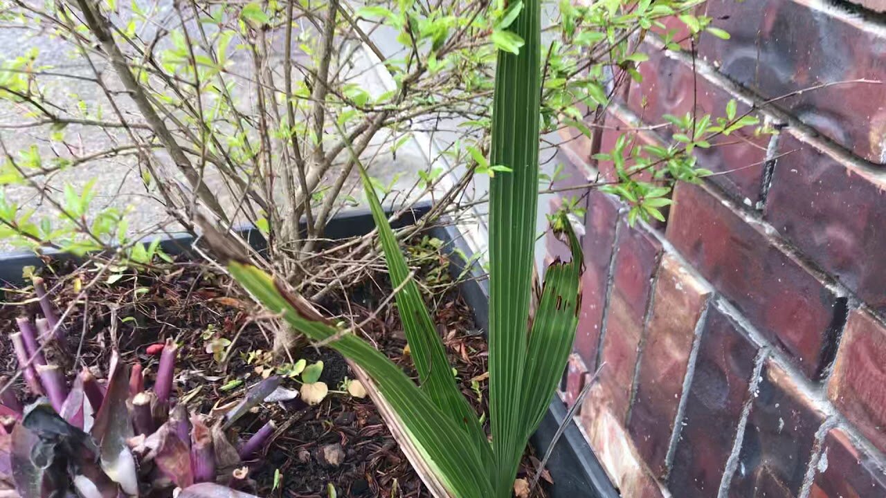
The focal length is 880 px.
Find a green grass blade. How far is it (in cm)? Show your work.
Position in the image: (423, 333)
Endpoints: (360, 166), (487, 463)
Apparent span = √((487 - 360)² + (463 - 166)²) = 323 px
Physical span ≈ 21.5 cm
Distance = focal length · physical span / apparent span = 880 · 21.5 / 323 = 58.6 cm
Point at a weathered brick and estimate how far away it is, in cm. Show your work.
Position in the image: (664, 361)
Endpoints: (651, 469), (679, 261)
Apparent span = √((679 - 651)² + (469 - 261)²) = 210 px
Physical span ≈ 17.1 cm
Distance = focal length · physical span / apparent span = 880 · 17.1 / 210 = 71.7 cm
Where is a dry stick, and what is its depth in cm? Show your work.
Position in the image: (565, 425)
Endpoints: (529, 488), (604, 362)
Apparent span = √((604 - 529)² + (488 - 362)²) = 147 px
Physical span ≈ 10.9 cm
Distance = focal length · physical span / apparent span = 880 · 10.9 / 147 = 65.3 cm
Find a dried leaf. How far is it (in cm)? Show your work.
Position in the image: (117, 431)
Endpoints: (117, 362), (126, 492)
Apparent span = √((126 - 117)² + (492 - 362)²) = 130 px
Physical span ≈ 9.6 cm
Distance = focal length · physical span / apparent span = 880 · 9.6 / 130 = 65.0 cm
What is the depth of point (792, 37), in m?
0.552
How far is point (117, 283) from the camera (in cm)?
90.2
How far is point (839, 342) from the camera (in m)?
0.545
